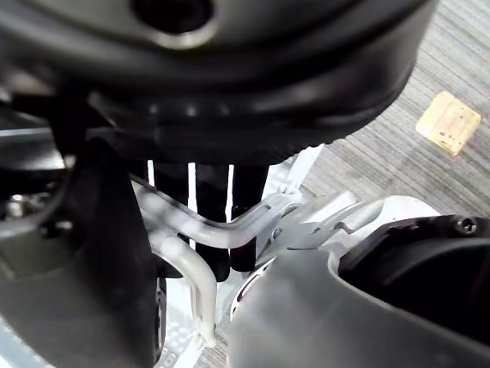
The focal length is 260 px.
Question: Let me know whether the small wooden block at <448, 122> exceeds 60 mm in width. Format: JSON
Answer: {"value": true}

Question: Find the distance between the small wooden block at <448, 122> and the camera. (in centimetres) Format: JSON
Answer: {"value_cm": 58.3}

